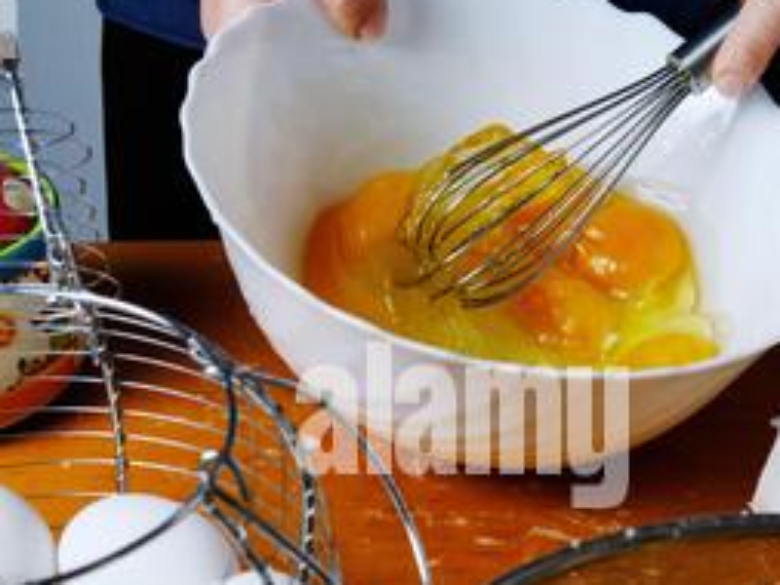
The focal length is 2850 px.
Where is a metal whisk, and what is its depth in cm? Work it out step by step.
Pixel: (544, 183)
Edge pixels: (414, 281), (735, 20)
Apparent span = √((735 - 414)² + (281 - 20)²) = 414 px
Actual span ≈ 13.6 cm
Depth = focal length · actual span / apparent span = 2850 · 13.6 / 414 = 93.6 cm
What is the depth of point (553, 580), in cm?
74.4
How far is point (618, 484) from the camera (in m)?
0.904
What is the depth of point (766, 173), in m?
0.933
